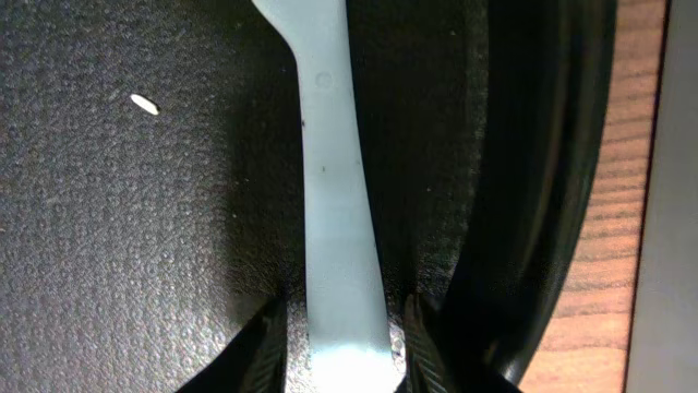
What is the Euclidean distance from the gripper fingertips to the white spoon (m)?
0.002 m.
